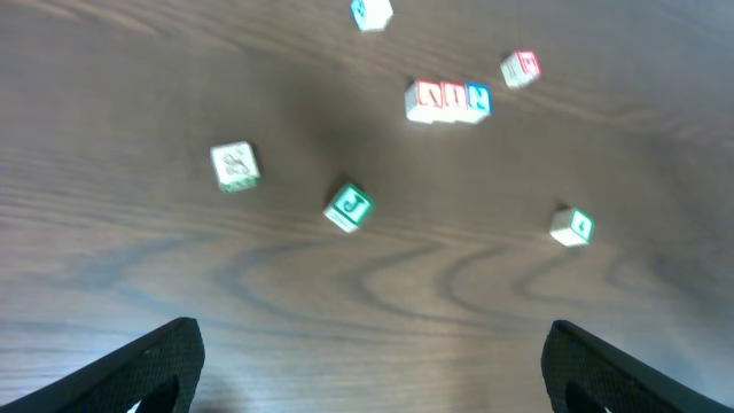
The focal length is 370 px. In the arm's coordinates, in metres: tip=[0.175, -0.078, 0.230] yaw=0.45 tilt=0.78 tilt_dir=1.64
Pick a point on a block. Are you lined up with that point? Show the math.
Block: pixel (233, 156)
Spot straight below the gripper: (267, 314)
Error right in the picture: about -0.040 m
Error up in the picture: about 0.125 m
Picture right, in the arm's axes = (cos(yaw), sin(yaw)) = (cos(0.45), sin(0.45)) = (0.900, 0.435)
Picture up, in the arm's axes = (-sin(yaw), cos(yaw)) = (-0.435, 0.900)
Move = error right * picture right + error up * picture up = -0.040 * (0.900, 0.435) + 0.125 * (-0.435, 0.900) = (-0.090, 0.095) m
Target = tip + move = (0.175, -0.078) + (-0.090, 0.095) = (0.085, 0.017) m
Length of the move = sqrt((-0.090)^2 + 0.095^2) = 0.131 m
Lined up (within 0.02 m)? 0.131 >= 0.02, so no
